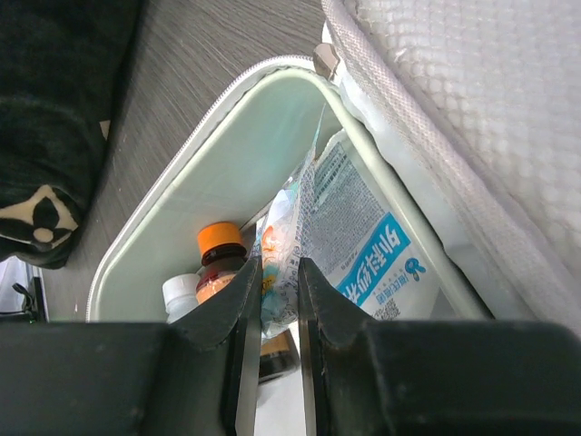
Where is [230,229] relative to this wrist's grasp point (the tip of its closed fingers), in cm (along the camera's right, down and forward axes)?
(-3.4, -1.3, 8.4)

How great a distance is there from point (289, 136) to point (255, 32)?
0.16 metres

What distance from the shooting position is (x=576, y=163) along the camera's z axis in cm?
6.8

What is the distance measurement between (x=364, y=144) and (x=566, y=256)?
6.3 centimetres

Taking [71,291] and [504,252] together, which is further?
[71,291]

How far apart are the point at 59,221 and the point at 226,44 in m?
0.33

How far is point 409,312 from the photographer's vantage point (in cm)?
14.1

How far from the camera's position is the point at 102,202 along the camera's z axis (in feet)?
1.57

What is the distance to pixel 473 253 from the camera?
0.262 ft

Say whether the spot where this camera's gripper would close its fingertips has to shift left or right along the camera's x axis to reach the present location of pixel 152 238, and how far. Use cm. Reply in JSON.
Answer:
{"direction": "left", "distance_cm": 8.1}

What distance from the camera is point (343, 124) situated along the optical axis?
120 millimetres

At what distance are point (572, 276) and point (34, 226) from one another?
1.754 feet

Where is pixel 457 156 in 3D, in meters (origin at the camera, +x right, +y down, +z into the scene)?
(0.037, -0.014, 0.077)

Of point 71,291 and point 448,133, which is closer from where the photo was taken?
point 448,133

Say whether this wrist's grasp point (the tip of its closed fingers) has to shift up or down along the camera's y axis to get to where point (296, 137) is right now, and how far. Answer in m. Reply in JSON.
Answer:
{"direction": "up", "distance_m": 0.063}

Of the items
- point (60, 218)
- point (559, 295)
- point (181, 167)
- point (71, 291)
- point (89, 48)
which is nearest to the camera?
point (559, 295)

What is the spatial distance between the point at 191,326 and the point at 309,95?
0.371 ft

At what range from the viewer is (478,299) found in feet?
0.28

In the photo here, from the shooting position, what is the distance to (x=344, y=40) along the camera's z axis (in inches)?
3.97

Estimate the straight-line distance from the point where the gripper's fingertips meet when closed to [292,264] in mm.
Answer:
12

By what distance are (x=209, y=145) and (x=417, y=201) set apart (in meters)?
0.11

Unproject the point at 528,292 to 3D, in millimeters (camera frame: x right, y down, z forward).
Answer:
(46, 13, 67)

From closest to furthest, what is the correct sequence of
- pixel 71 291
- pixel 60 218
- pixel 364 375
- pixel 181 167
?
pixel 364 375
pixel 181 167
pixel 60 218
pixel 71 291

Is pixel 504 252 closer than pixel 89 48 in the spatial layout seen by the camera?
Yes

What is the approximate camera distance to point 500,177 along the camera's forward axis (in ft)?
0.24

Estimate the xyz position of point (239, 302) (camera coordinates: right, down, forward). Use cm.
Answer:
(-1.2, 2.1, 9.5)

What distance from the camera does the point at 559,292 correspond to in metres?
0.06
